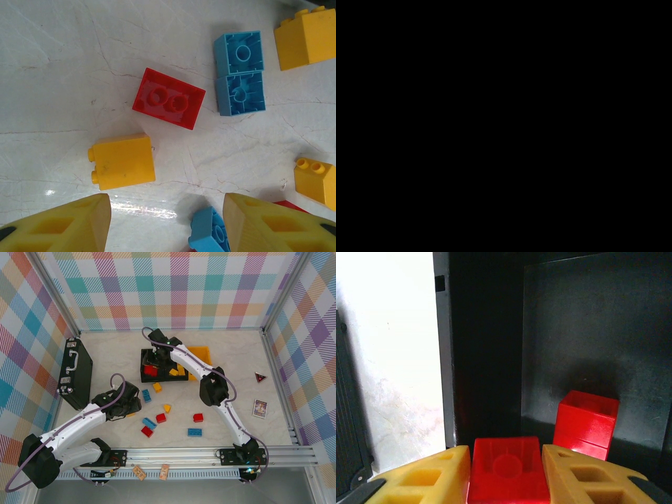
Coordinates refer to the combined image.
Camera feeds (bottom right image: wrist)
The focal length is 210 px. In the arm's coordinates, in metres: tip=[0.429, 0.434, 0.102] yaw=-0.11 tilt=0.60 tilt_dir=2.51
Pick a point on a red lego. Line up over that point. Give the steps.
Red lego: at (507, 481)
Going straight down, the gripper lands at: (504, 456)
Error right in the image ≈ 0.008 m
Error up in the image ≈ -0.001 m
Image right, in the arm's axes = (cos(yaw), sin(yaw)) = (cos(-0.11), sin(-0.11)) = (0.994, -0.110)
Image up, in the arm's axes = (-sin(yaw), cos(yaw)) = (0.110, 0.994)
Move = error right * image right + error up * image up = 0.008 * (0.994, -0.110) + (-0.001) * (0.110, 0.994) = (0.008, -0.002) m
New position = tip + move = (0.429, 0.434) + (0.008, -0.002) = (0.437, 0.432) m
Distance to move = sqrt(0.008^2 + (-0.002)^2) = 0.008 m
Lined up to begin with (within 0.02 m)? 0.008 < 0.02, so yes
